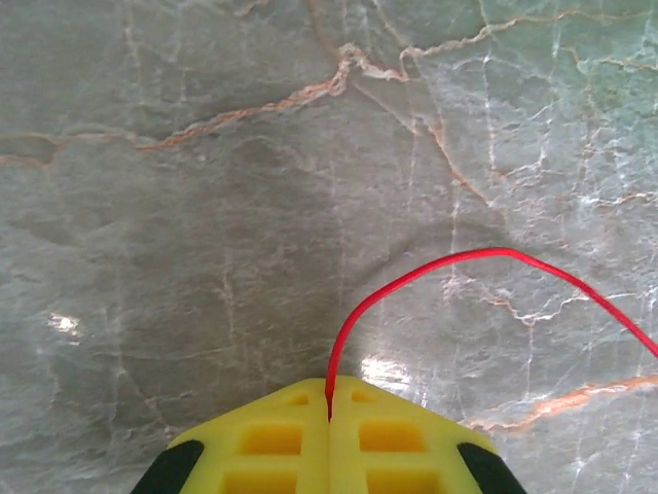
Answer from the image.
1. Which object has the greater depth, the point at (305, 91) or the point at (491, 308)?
The point at (491, 308) is further away.
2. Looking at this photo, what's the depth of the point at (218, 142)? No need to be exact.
7 centimetres or so.
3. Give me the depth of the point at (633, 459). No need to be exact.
Its depth is about 13 centimetres.
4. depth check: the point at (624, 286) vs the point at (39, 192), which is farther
The point at (624, 286) is the more distant one.
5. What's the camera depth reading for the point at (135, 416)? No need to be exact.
Roughly 8 centimetres from the viewpoint.
